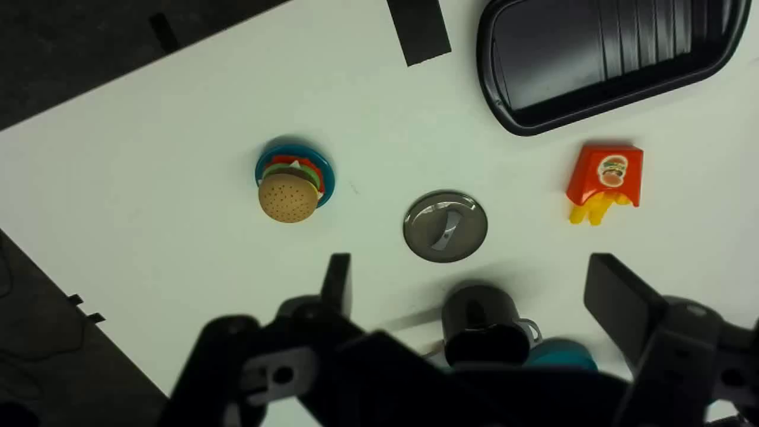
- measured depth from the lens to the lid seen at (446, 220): 57.6 cm
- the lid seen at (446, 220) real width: 11.2 cm
